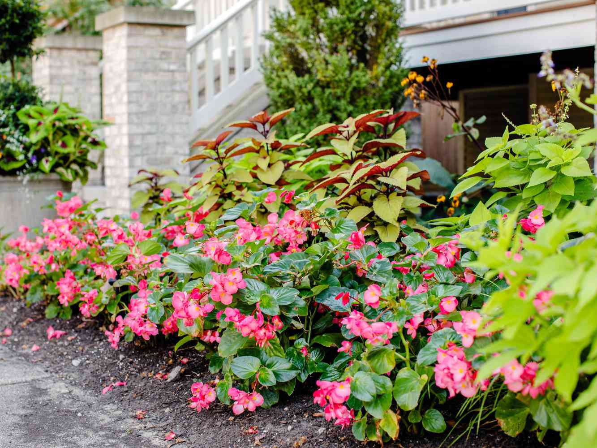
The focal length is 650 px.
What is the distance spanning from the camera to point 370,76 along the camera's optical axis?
5122 mm

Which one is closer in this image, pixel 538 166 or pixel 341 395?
pixel 341 395

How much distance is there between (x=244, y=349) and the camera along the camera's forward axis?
2.39 meters

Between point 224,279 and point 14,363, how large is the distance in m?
1.60

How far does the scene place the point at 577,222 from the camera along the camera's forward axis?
157 centimetres

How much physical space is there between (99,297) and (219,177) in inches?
35.1

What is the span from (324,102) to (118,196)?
1864 millimetres

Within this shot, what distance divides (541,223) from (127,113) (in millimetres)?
3701

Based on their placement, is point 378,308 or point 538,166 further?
point 538,166

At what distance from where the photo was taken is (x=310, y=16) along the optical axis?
5.14 metres

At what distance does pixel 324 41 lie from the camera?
530 centimetres

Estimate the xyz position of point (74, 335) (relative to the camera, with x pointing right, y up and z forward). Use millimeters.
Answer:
(-1236, -617, 3552)

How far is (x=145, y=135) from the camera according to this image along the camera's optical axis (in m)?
5.23

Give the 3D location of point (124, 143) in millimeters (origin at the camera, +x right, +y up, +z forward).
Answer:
(-1406, 652, 5200)

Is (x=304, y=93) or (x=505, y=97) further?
(x=505, y=97)

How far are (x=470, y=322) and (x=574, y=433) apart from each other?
0.44 m

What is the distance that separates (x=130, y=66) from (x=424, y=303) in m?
3.81

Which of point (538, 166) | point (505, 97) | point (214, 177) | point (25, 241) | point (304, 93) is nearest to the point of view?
point (538, 166)

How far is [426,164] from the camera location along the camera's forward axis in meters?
5.25

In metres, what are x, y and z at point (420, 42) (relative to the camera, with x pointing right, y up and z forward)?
(1.19, 1.76, 6.33)

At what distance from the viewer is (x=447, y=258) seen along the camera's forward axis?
2341 millimetres

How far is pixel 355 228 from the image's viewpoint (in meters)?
2.63

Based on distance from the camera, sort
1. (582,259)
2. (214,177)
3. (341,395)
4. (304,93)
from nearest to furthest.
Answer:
1. (582,259)
2. (341,395)
3. (214,177)
4. (304,93)
